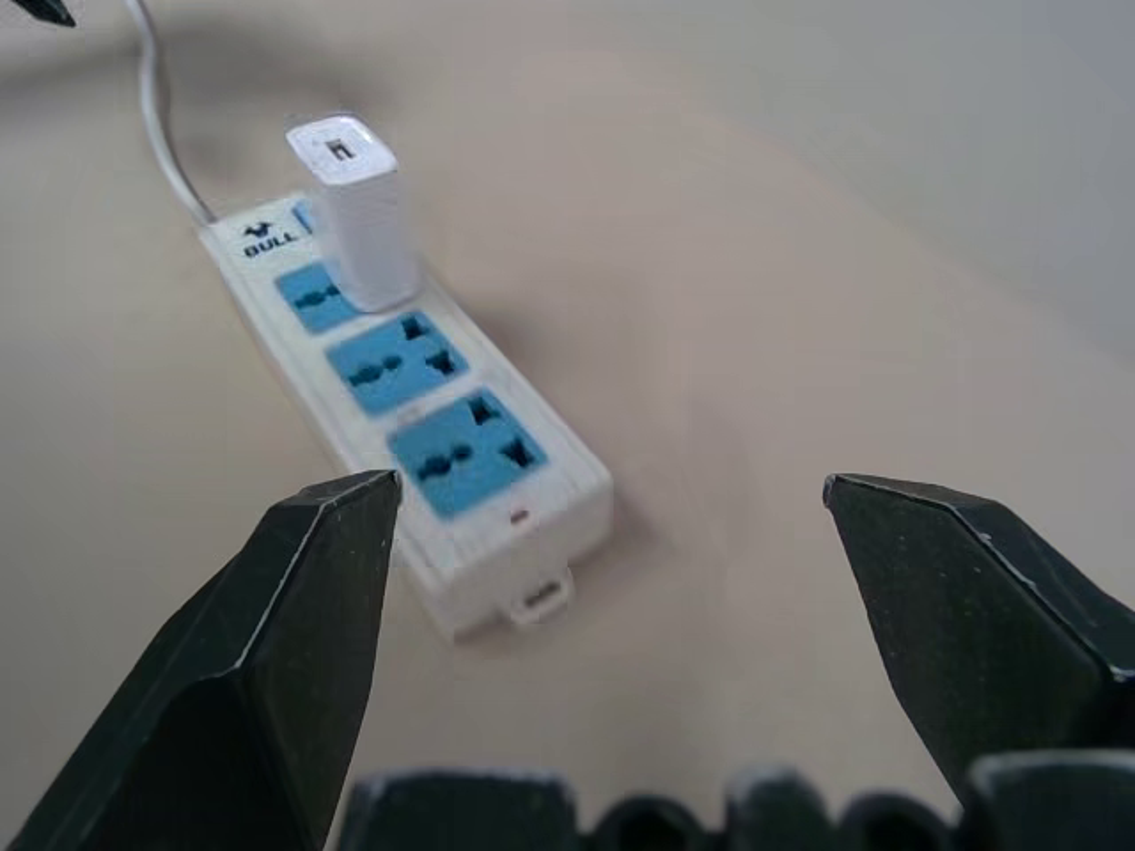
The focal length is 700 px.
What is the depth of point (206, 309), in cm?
28.7
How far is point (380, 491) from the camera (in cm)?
9.4
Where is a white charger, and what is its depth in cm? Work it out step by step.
Pixel: (360, 211)
Edges: (331, 116), (389, 308)
Apparent size = √((389 - 331)² + (308 - 116)²) = 201 px
True size ≈ 6.1 cm
Depth = focal length × true size / apparent size = 700 × 6.1 / 201 = 21.2 cm
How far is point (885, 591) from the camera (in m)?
0.087
